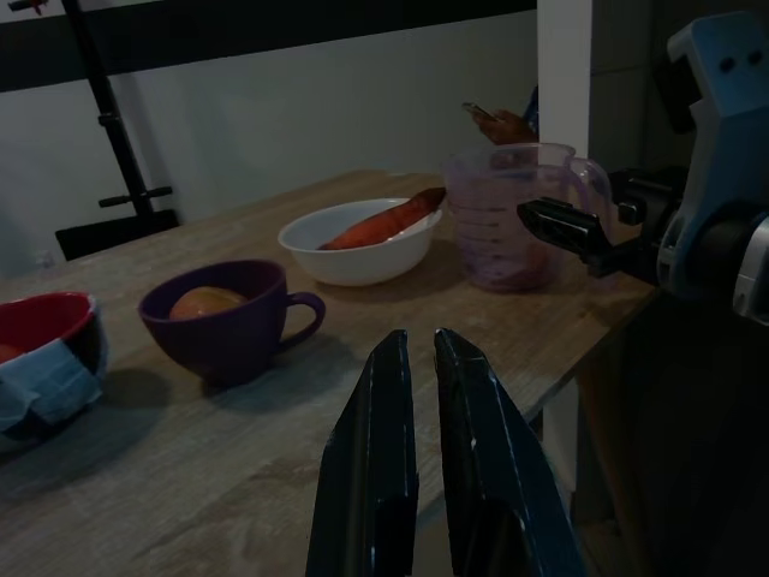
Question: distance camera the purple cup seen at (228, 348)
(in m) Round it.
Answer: about 0.31 meters

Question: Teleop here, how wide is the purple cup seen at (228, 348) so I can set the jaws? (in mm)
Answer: about 93 millimeters

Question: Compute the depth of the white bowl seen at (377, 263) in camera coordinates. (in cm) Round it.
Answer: about 42 centimeters

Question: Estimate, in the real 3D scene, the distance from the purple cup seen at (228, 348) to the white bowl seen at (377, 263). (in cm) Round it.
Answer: about 16 centimeters

